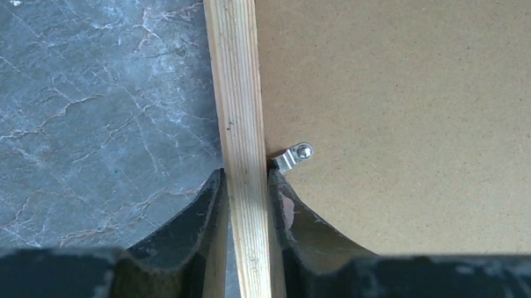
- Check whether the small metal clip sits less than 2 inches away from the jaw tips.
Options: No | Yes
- Yes
